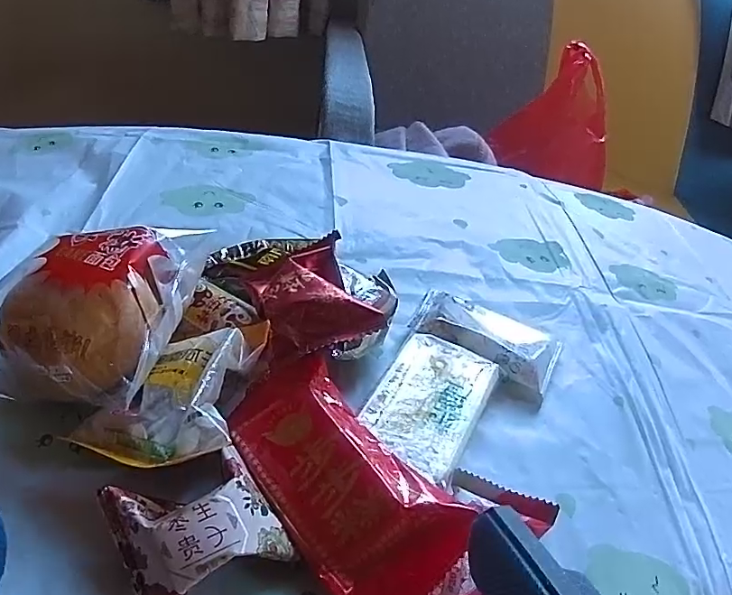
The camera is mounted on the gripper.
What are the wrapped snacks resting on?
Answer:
A cloth-covered table
So how far away from us is the red plastic bag at x=556, y=122 in this picture? A rough figure will do. Don't use digits.
Answer:
seventy-one centimetres
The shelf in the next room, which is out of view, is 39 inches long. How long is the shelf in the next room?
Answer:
39 inches
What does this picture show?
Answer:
Several wrapped snacks, including a bun in a clear bag, lie on a table covered with a pale cloth printed with green clouds.
